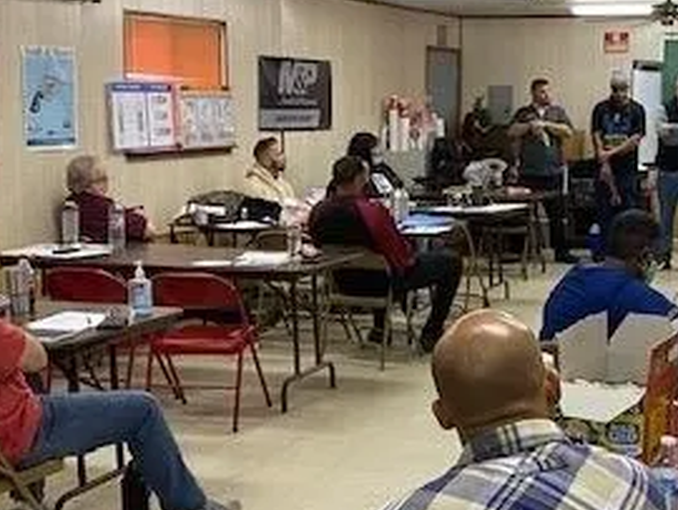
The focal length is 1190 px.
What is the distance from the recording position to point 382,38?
11.8 meters

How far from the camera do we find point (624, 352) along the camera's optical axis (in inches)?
90.1

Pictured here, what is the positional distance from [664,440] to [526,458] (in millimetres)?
763

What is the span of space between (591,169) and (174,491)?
7.86m

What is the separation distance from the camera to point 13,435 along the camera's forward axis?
3.77 m

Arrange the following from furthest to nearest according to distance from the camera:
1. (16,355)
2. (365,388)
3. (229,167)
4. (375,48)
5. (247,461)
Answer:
(375,48), (229,167), (365,388), (247,461), (16,355)

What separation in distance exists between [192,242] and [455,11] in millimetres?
5257

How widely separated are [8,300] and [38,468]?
0.96 metres

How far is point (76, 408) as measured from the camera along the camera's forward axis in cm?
401

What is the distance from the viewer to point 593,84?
12.4 m

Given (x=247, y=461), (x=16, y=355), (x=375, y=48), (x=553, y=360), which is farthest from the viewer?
(x=375, y=48)

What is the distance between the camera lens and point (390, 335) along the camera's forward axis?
293 inches

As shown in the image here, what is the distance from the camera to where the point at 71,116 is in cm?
800

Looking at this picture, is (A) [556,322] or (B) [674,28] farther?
(B) [674,28]

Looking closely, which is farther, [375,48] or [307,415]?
[375,48]

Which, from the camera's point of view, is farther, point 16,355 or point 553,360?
point 16,355

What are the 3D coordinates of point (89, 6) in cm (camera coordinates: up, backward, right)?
(163, -814, -161)

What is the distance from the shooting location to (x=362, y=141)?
881 cm

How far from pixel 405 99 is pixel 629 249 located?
26.8 ft

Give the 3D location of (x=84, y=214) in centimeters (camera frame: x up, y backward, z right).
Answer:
(24, -731, -147)

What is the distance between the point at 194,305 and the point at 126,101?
3.17m

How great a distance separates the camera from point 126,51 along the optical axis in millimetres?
8551

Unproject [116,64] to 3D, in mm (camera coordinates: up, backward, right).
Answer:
(1293, -8392, -1476)
